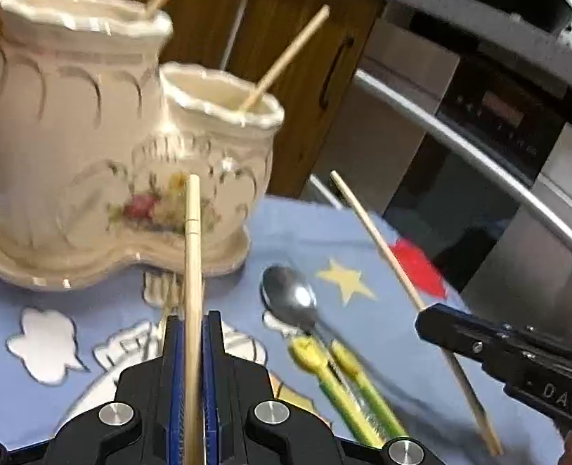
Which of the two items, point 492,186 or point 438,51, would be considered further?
point 438,51

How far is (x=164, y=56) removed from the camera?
102.3 cm

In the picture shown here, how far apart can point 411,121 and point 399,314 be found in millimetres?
405

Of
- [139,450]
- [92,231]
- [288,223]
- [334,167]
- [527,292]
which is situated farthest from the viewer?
[334,167]

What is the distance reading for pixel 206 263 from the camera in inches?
10.33

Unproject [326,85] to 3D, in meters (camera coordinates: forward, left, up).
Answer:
(0.783, -0.083, 0.273)

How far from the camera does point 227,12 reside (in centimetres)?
103.0

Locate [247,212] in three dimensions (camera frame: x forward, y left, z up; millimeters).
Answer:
(254, 22, 12)

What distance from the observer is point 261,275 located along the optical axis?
1.029 ft

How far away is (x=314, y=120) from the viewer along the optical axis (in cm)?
83.7

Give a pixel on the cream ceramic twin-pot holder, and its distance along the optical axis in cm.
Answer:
(83,124), 16.0 cm

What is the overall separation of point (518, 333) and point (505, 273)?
36.4 cm

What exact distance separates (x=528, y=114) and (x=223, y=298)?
0.474m

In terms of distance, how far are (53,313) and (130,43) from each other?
14.5 cm

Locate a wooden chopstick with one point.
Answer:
(192, 237)

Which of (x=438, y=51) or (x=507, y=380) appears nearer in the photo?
(x=507, y=380)

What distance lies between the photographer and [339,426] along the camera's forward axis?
0.230m

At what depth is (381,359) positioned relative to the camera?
0.961 feet

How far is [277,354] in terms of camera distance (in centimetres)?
25.7
